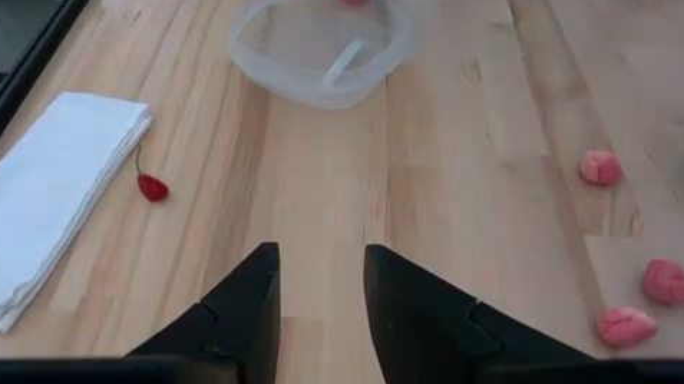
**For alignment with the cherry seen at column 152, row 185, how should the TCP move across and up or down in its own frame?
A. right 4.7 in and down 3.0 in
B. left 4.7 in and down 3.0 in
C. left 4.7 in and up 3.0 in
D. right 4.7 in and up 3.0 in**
B

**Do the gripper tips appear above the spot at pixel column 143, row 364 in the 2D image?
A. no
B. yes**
B

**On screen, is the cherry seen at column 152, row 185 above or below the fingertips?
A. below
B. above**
B

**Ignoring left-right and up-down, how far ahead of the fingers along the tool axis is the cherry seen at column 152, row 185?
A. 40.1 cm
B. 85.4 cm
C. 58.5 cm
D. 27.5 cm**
D

